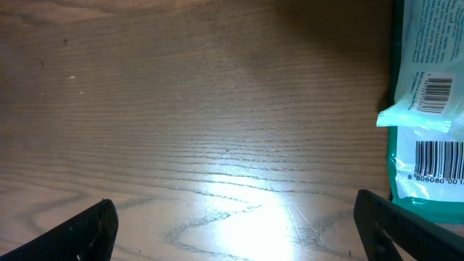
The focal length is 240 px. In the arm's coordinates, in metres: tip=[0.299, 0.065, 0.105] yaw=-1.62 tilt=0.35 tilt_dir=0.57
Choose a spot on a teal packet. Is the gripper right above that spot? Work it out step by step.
Teal packet: at (425, 151)
Going straight down, the gripper lands at: (258, 150)
Offset right in the picture ≈ 0.123 m
Offset up in the picture ≈ 0.009 m
Picture right, in the arm's axes = (cos(yaw), sin(yaw)) = (cos(-1.62), sin(-1.62)) = (-0.049, -0.999)
Picture up, in the arm's axes = (-sin(yaw), cos(yaw)) = (0.999, -0.049)
Move = offset right × picture right + offset up × picture up = 0.123 × (-0.049, -0.999) + 0.009 × (0.999, -0.049) = (0.003, -0.123) m
New position = tip + move = (0.299, 0.065) + (0.003, -0.123) = (0.302, -0.058) m
Distance to move = √(0.003² + (-0.123)²) = 0.123 m
Lined up (within 0.02 m)? 0.123 ≥ 0.02, so no
